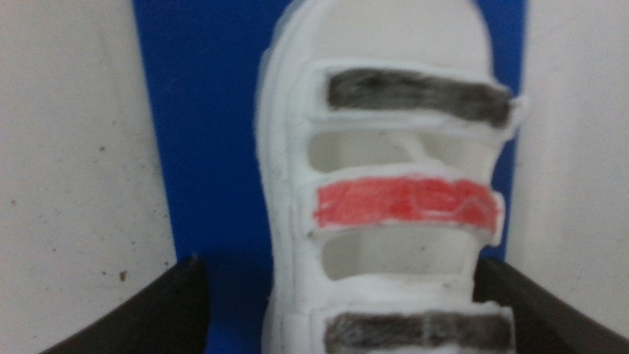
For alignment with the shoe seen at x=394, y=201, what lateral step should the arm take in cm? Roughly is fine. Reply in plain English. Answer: I'd say 1 cm right.
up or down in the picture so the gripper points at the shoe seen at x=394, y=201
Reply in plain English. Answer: That's a move up.
